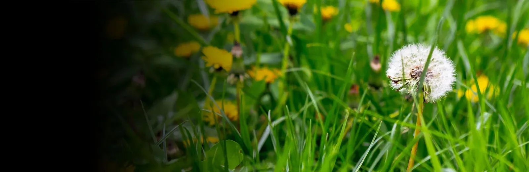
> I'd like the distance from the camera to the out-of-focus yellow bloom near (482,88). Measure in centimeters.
about 46.9cm
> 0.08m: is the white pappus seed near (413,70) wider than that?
nope
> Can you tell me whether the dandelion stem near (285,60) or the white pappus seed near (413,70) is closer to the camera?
the white pappus seed
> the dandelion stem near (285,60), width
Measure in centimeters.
about 0.4cm
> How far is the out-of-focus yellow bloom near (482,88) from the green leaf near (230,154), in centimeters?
about 26.2cm
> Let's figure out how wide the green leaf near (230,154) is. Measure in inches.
about 1.0in
